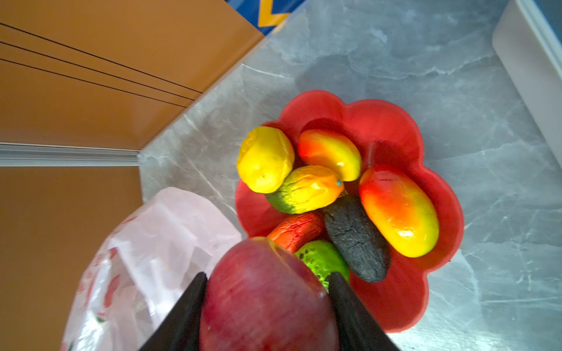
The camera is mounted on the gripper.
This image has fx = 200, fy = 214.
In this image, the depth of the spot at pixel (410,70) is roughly 21.4 centimeters.
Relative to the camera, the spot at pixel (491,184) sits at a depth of 17.9 centimeters.
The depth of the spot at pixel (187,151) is 47.9 centimeters.
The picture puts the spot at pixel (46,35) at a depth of 27.2 centimeters.
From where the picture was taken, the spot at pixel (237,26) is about 32.9 centimeters away.
